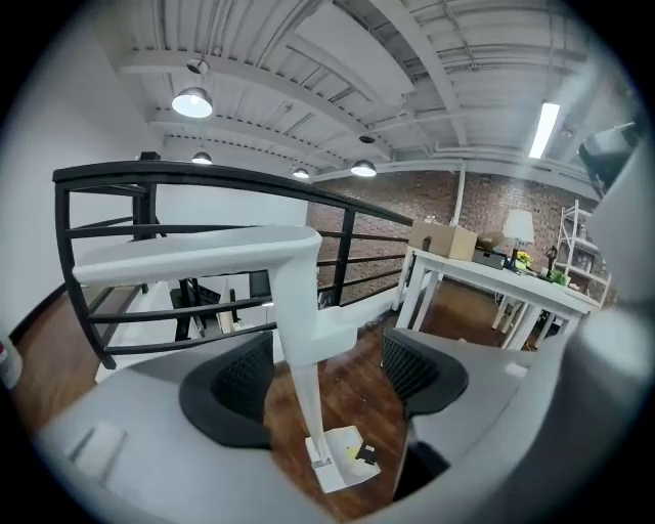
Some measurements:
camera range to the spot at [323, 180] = 585 cm
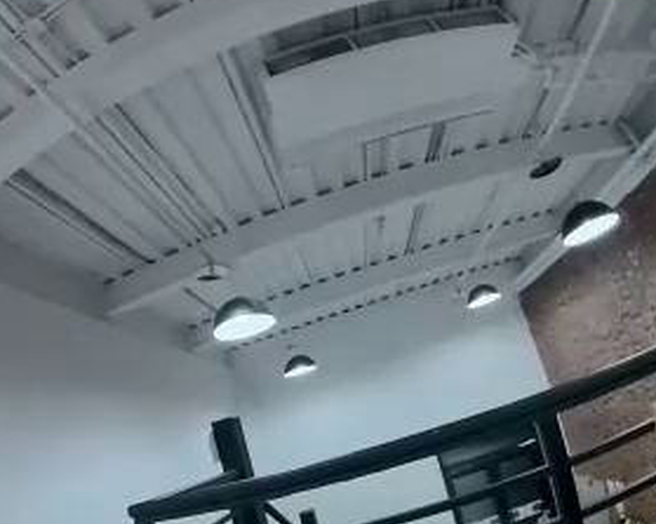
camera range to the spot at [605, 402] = 431 cm
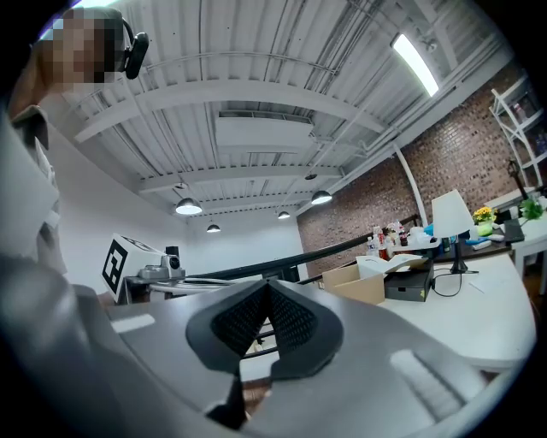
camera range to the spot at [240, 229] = 570 cm
